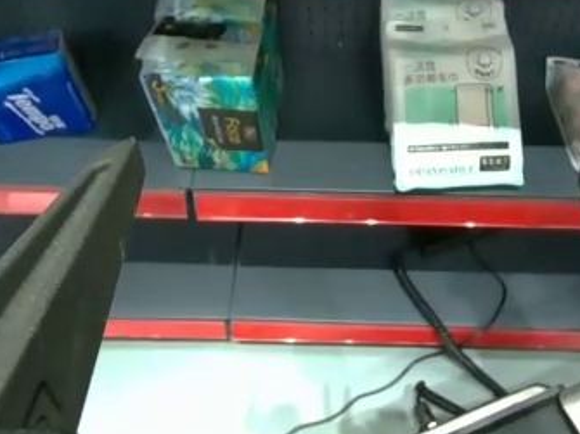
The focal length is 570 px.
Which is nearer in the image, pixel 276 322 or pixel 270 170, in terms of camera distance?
pixel 270 170

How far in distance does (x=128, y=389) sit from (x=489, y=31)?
93.5cm

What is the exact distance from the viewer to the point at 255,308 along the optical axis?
1.088 metres

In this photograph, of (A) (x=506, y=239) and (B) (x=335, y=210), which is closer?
(B) (x=335, y=210)

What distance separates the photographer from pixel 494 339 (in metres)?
1.063

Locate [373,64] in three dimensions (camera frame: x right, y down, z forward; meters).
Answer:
(0.131, -0.241, 0.883)

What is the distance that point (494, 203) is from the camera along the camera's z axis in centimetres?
73.9

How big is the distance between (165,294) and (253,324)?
18.6cm

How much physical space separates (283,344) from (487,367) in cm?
41.4

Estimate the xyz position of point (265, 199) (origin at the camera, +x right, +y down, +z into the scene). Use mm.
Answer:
(-33, -25, 790)

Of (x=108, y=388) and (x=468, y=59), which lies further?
(x=108, y=388)

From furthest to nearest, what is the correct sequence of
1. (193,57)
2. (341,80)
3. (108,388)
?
(108,388), (341,80), (193,57)

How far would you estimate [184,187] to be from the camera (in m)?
0.808

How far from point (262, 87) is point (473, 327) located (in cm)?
63.6

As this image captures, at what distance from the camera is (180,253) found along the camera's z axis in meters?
1.153

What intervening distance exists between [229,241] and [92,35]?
45.9cm

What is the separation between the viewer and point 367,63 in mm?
886

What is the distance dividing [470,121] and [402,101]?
94 mm

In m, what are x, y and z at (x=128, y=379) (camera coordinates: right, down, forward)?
(-0.321, 0.324, 1.172)

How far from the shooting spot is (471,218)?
0.758 meters

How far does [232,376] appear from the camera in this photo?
1.162 meters

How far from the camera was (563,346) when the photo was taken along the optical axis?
3.513ft

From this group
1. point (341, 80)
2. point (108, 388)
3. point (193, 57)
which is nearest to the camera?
point (193, 57)
